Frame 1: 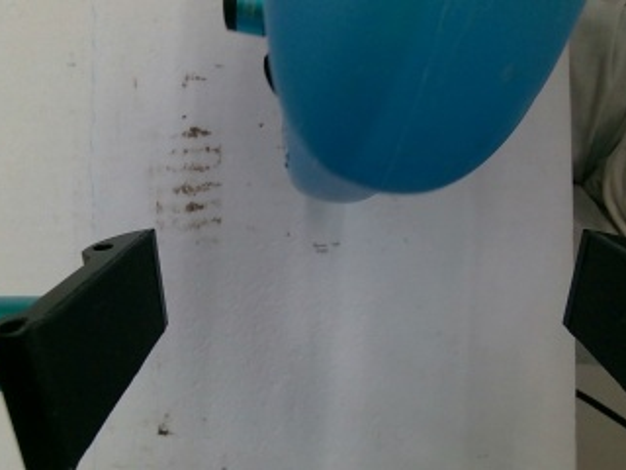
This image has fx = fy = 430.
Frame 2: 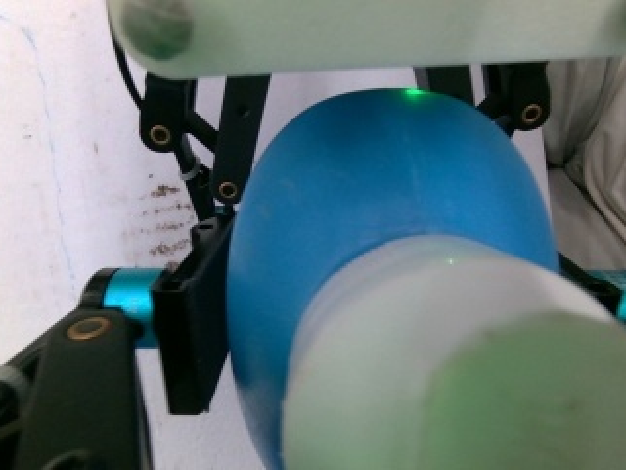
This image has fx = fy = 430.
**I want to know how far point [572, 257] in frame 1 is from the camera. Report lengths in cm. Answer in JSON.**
{"value_cm": 26.9}

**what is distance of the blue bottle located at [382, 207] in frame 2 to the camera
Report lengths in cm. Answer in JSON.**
{"value_cm": 7.7}

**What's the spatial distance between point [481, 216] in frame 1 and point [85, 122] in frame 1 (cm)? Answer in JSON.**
{"value_cm": 25.2}

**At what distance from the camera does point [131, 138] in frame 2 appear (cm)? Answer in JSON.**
{"value_cm": 25.7}

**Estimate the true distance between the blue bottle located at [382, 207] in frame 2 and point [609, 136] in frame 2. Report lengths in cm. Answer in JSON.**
{"value_cm": 39.3}

